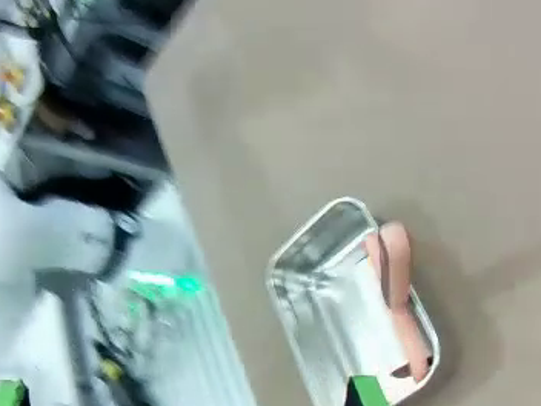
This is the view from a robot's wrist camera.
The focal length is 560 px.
### So how far is pixel column 464, row 133 from the pan at column 349, row 309, in cm?
20.0

### So how far is pixel column 17, row 117 from pixel column 26, row 143, in cm?
13.3

### So how far is pixel column 298, row 97 from pixel column 254, row 39, in cm?
14.0

### So how far is pixel column 189, row 272 from pixel column 366, row 165, in cm?
48.7

### Along the viewing direction, how far away is pixel column 17, row 117, in cm?
188.7

### Between the pan at column 349, row 309 and pixel column 189, row 272, how much farther out is the latter, in cm?
42.3

### Is pixel column 298, row 97 located more distant from the camera compared to pixel column 366, row 165? Write 1 for yes and 0 for no.
1

